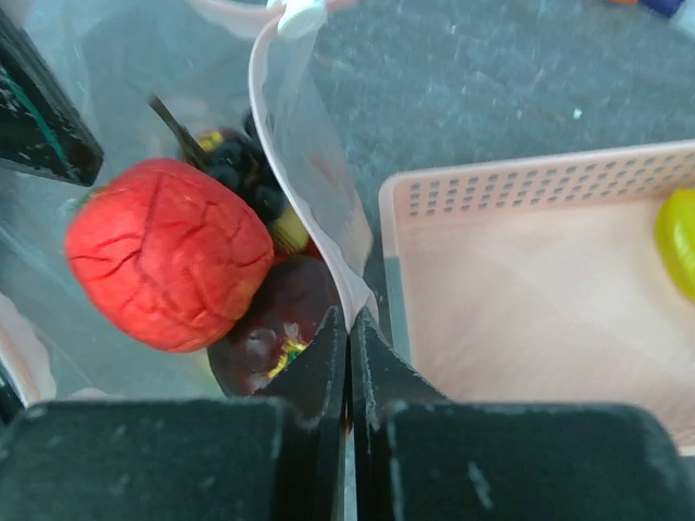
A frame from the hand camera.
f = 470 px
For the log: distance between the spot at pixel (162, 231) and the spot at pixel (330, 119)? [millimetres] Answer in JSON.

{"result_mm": 352}

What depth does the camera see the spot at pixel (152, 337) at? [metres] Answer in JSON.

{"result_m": 0.152}

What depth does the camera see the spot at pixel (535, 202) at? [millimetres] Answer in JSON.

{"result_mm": 397}

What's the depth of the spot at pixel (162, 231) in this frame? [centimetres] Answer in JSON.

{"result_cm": 14.7}

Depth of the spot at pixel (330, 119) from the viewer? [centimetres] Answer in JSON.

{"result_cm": 47.1}

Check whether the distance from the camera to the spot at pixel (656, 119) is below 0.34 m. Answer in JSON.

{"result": false}

